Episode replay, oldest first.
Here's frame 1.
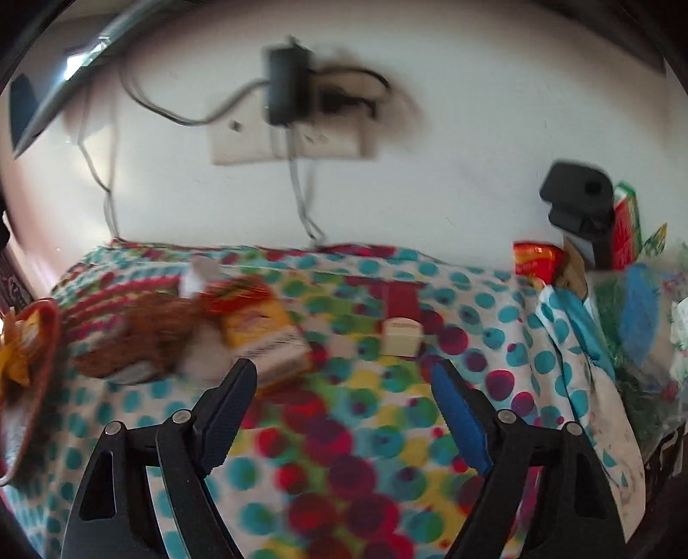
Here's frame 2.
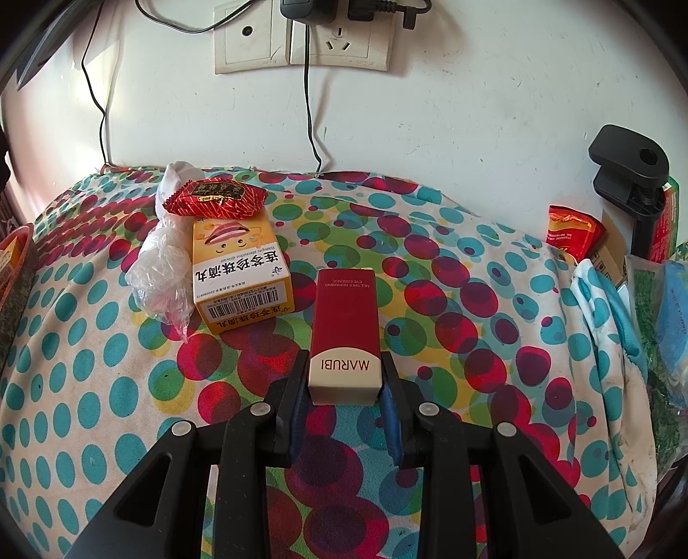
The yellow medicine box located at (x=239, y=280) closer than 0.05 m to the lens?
No
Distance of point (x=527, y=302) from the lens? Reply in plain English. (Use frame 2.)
The photo places point (x=527, y=302) at a depth of 0.163 m.
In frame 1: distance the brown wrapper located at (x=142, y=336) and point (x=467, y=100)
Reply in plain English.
The distance separating the brown wrapper located at (x=142, y=336) and point (x=467, y=100) is roughly 0.322 m.
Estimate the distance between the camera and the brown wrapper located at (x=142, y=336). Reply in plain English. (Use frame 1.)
Relative to the camera, the brown wrapper located at (x=142, y=336) sits at a depth of 0.137 m.
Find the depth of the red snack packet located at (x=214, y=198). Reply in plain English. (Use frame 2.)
In camera coordinates, the red snack packet located at (x=214, y=198) has a depth of 0.139 m.
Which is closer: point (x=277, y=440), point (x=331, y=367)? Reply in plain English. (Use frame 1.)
Of the two, point (x=277, y=440) and point (x=331, y=367), the one nearest the camera is point (x=277, y=440).
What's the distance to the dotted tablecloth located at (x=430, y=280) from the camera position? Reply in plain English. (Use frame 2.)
The z-distance from the camera to the dotted tablecloth located at (x=430, y=280) is 0.170 m.
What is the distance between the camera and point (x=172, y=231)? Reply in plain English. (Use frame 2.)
Point (x=172, y=231) lies at roughly 0.137 m from the camera.
